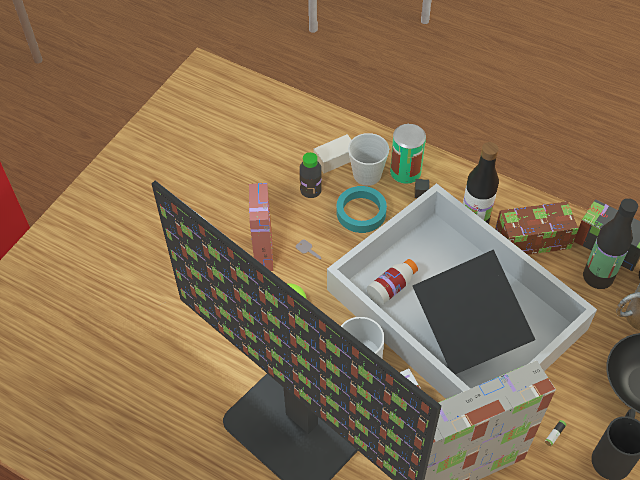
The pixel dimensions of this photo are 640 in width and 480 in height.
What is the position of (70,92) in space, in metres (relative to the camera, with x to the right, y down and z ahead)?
(-0.797, -0.471, 2.977)

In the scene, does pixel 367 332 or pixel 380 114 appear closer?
pixel 367 332

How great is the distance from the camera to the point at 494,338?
1.635 m

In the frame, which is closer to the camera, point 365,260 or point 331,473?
point 331,473

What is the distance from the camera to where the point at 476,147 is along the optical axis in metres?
2.831

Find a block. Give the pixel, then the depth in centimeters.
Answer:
(333, 153), 196.1 centimeters

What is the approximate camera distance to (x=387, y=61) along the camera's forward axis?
3.045 metres

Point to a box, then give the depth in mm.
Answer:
(489, 425), 1386 mm

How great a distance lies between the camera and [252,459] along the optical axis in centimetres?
161.6

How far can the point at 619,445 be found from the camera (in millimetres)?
1617

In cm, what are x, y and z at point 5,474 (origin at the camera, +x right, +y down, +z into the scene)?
(-76.0, 56.7, 225.1)

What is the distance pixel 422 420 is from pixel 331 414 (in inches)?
10.57

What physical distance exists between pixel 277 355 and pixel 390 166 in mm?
653

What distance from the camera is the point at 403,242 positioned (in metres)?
1.872

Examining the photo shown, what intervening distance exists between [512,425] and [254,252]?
606 millimetres

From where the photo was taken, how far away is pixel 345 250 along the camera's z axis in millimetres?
1865

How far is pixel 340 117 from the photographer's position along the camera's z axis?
81.50 inches

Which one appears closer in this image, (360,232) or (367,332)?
(367,332)

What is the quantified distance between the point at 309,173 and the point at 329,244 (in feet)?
0.488
